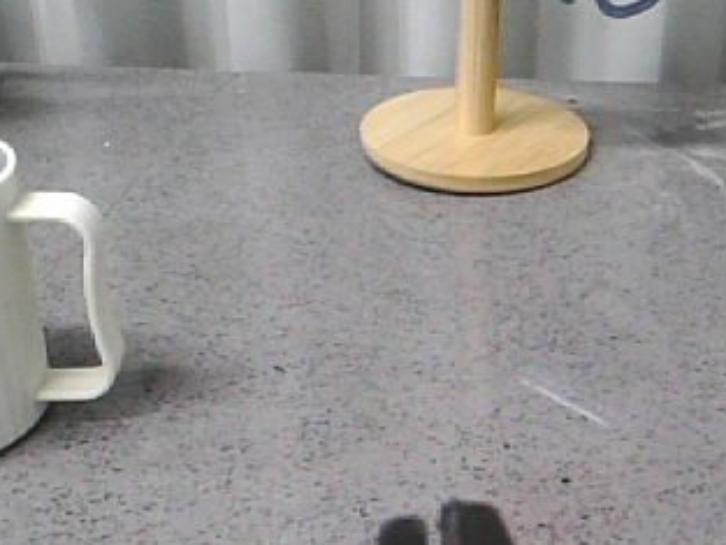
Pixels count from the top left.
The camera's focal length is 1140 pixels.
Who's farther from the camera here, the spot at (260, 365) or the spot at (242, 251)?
the spot at (242, 251)
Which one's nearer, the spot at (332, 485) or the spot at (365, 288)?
the spot at (332, 485)
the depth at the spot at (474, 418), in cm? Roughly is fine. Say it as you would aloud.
forty-one centimetres
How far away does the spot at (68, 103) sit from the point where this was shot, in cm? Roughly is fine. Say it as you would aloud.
seventy-three centimetres
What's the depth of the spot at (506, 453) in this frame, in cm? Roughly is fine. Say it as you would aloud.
thirty-nine centimetres
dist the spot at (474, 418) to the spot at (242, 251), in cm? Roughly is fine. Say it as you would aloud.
seventeen centimetres
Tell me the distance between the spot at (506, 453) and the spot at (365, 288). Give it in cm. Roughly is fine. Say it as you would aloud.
thirteen centimetres
